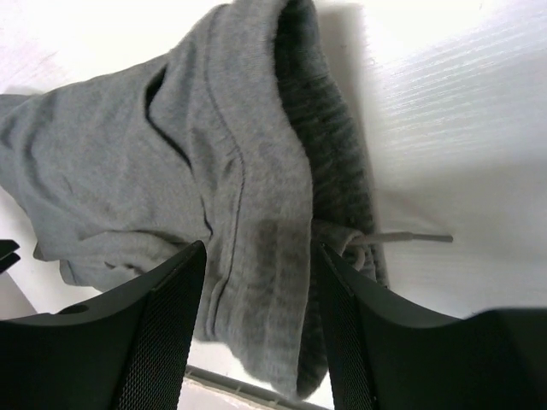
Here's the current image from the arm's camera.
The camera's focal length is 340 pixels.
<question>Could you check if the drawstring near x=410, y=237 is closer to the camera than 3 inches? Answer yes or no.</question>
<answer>No</answer>
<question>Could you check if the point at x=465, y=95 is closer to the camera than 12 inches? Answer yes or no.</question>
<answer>Yes</answer>
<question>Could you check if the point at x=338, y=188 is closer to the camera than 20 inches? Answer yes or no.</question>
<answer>Yes</answer>
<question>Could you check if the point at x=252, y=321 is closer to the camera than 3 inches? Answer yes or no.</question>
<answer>No</answer>
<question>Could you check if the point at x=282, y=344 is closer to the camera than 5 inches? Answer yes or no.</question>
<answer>No</answer>
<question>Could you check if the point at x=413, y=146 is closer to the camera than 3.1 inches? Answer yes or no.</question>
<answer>No</answer>
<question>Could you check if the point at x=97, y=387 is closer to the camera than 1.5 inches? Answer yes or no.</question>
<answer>No</answer>
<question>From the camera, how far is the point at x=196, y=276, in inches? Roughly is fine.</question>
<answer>5 inches</answer>
